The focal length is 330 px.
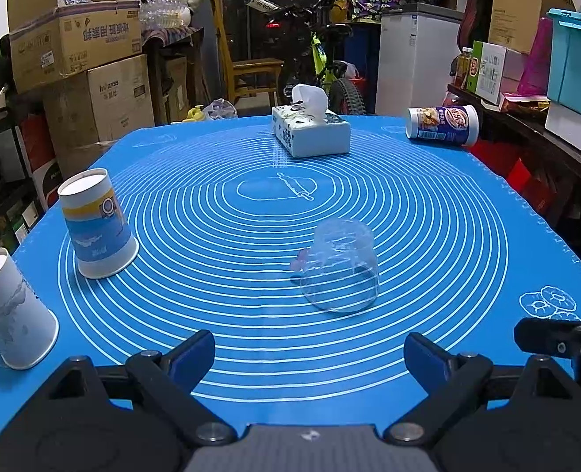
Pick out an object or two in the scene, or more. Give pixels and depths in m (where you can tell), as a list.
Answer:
- white paper cup (8, 308)
- blue mat (399, 216): 0.333 m
- clear plastic cup (341, 271)
- tissue box (311, 134): 0.442 m
- blue-and-yellow paper cup (97, 229): 0.245 m
- purple canister (441, 125): 0.493 m

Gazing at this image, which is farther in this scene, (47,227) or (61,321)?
(47,227)

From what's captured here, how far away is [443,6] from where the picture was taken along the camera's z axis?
158.7cm

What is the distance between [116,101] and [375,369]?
1.133 meters

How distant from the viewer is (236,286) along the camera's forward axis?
25.4 cm

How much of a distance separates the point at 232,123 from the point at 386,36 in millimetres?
1482

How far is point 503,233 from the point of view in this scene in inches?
11.97

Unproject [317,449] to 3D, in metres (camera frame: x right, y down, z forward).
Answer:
(0.005, 0.040, 0.052)

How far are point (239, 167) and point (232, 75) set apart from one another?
5.622 feet

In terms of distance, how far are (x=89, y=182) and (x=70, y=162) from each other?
0.948 m

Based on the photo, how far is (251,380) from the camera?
18.6 cm

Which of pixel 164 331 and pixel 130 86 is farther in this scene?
pixel 130 86

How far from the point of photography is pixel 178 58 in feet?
4.679

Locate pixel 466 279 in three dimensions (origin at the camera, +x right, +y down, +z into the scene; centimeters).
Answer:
(14.9, 3.5, 24.9)

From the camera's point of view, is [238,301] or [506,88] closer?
[238,301]

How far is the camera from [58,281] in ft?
0.853

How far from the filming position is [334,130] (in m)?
0.447

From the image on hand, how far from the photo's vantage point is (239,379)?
0.610ft
